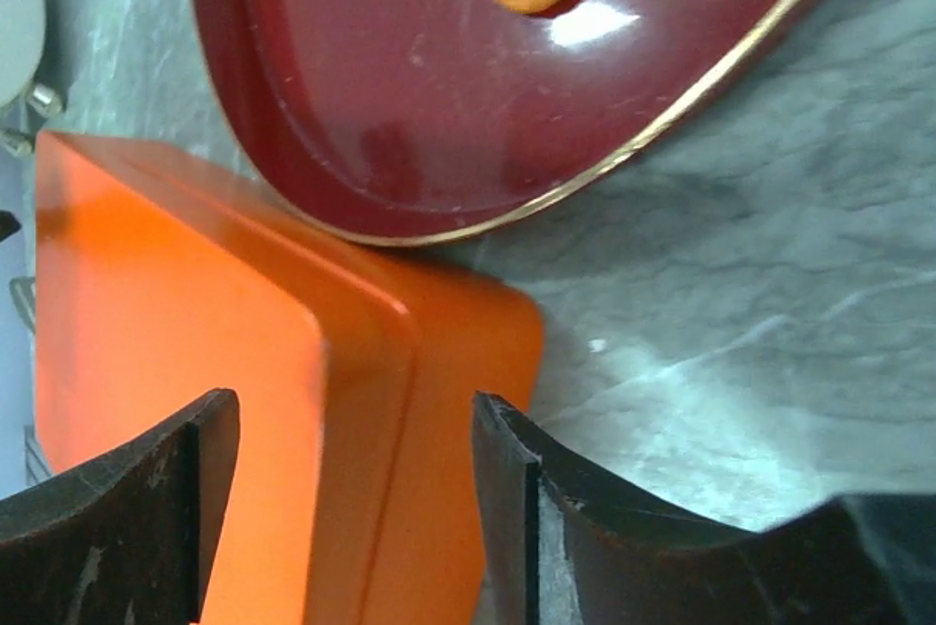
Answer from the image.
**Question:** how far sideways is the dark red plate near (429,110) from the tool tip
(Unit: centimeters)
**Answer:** It comes to 2.1 centimeters to the right.

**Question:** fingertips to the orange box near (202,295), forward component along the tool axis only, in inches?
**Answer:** Approx. 2.1 inches.

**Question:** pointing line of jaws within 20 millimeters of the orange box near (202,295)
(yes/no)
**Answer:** no

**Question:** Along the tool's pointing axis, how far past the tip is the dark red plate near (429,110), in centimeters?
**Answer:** 11.1 centimeters along the approach axis.

